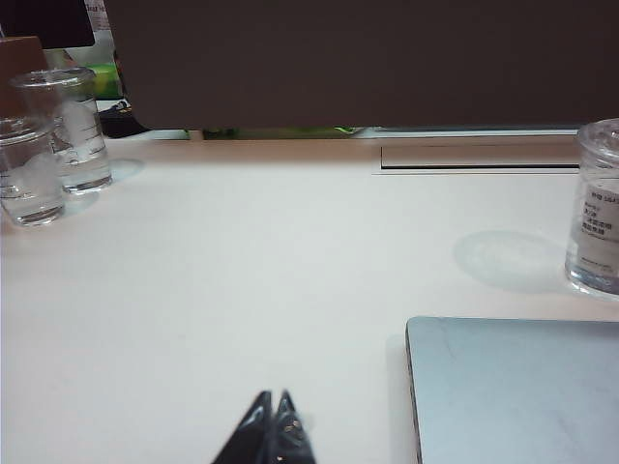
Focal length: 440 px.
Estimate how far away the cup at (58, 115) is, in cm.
53.2
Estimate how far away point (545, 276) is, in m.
0.37
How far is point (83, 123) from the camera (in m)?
0.56
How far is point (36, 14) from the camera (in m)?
0.82
